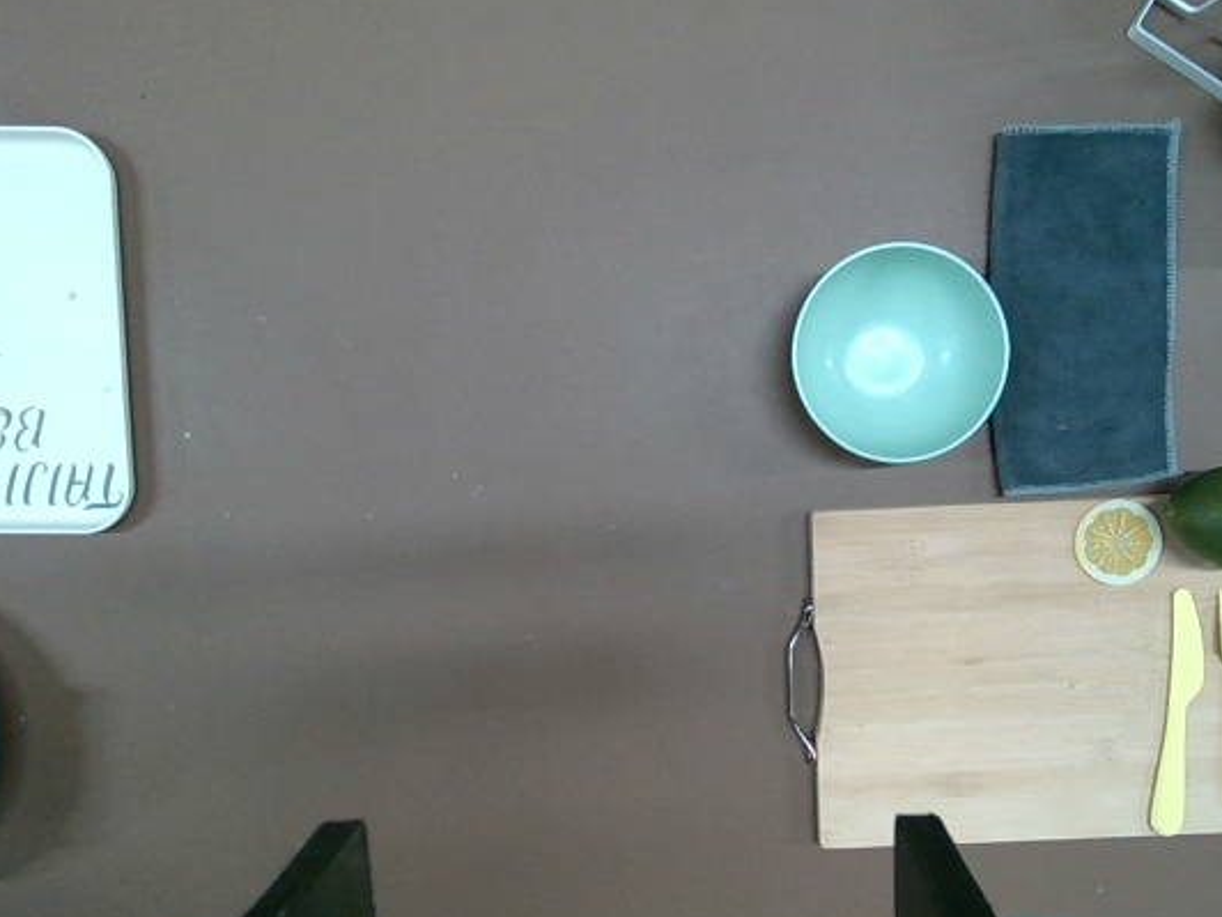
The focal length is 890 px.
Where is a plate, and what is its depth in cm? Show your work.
Position in the image: (42, 435)
Edges: (43, 127), (43, 532)
Apparent size = 532 - 127 = 405 px
Physical size ~ 26.7 cm
Depth = focal length * physical size / apparent size = 890 * 26.7 / 405 = 58.7 cm
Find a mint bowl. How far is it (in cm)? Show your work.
Position in the image: (901, 341)
Edges: (822, 430), (978, 274)
Apparent size = sqrt((978 - 822)**2 + (430 - 274)**2) = 221 px
Physical size ~ 13.4 cm
Depth = focal length * physical size / apparent size = 890 * 13.4 / 221 = 54.0 cm
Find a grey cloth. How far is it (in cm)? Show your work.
Position in the image: (1080, 194)
Edges: (1080, 491), (1085, 128)
Apparent size = sqrt((1085 - 1080)**2 + (491 - 128)**2) = 363 px
Physical size ~ 23.8 cm
Depth = focal length * physical size / apparent size = 890 * 23.8 / 363 = 58.4 cm
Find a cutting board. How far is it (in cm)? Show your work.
Position in the image: (993, 681)
Edges: (1049, 502), (1061, 837)
Apparent size = sqrt((1061 - 1049)**2 + (837 - 502)**2) = 335 px
Physical size ~ 23.4 cm
Depth = focal length * physical size / apparent size = 890 * 23.4 / 335 = 62.2 cm
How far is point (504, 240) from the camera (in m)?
0.58
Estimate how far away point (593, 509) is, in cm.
60.2
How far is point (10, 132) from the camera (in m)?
0.58
